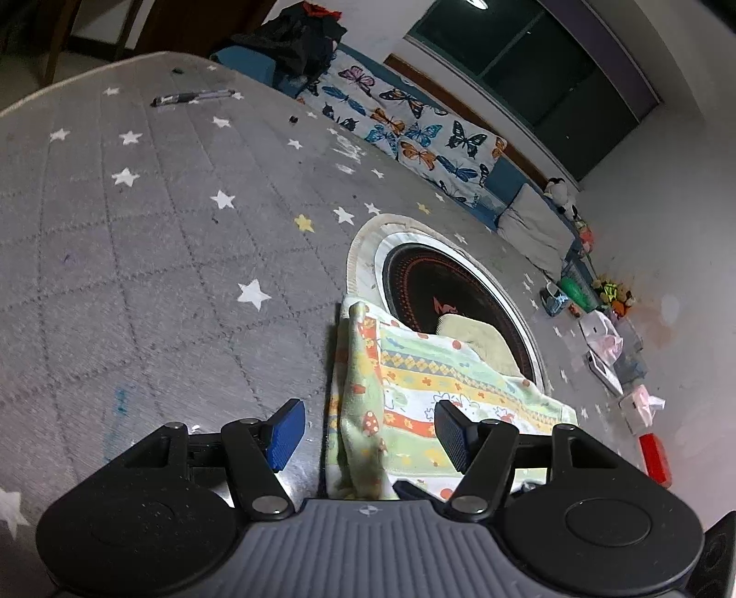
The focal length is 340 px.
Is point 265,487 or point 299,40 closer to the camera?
point 265,487

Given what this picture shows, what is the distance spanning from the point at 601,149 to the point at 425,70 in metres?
1.82

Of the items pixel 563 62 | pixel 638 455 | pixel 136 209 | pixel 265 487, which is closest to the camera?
pixel 265 487

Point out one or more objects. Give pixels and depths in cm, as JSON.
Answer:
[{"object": "soft printed garment", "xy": [414, 391], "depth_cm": 23.0}, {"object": "pen", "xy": [191, 97], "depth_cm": 30.7}, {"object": "butterfly-print cushion", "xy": [414, 123], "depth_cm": 162.5}, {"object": "grey quilted cover", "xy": [137, 257], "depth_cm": 17.6}, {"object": "glossy black disc", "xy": [432, 294], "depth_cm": 36.1}]

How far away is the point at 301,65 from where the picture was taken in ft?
3.75

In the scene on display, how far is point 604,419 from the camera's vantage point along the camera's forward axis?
47.9 centimetres

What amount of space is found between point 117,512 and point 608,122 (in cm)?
357.1

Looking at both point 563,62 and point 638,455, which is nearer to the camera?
point 638,455

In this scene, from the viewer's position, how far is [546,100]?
2140mm

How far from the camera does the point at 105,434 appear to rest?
11.6cm

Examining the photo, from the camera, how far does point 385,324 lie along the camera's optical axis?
0.834 ft

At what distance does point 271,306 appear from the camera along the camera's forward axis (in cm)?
22.1

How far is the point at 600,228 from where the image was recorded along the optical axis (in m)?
2.25

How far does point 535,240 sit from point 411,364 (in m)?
2.13

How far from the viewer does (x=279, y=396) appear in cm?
18.7

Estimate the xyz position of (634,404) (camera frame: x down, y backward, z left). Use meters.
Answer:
(0.172, -0.560, -0.569)

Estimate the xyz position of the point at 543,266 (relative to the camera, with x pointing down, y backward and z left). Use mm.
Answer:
(-383, -2010, -1133)

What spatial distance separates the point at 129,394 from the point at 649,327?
95.40 inches
